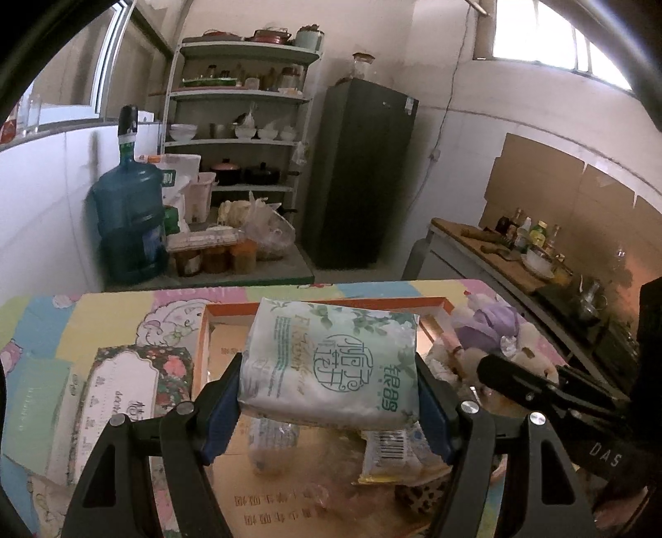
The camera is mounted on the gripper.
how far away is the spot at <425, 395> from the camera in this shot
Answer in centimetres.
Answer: 8.4 cm
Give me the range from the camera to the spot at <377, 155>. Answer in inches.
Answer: 63.0 in
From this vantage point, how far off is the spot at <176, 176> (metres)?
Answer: 0.893 m
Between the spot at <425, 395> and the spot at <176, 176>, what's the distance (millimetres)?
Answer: 1200 mm
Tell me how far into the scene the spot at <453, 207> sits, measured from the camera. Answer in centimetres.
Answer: 155.6 cm
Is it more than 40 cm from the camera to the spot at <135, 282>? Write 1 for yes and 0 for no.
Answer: 1
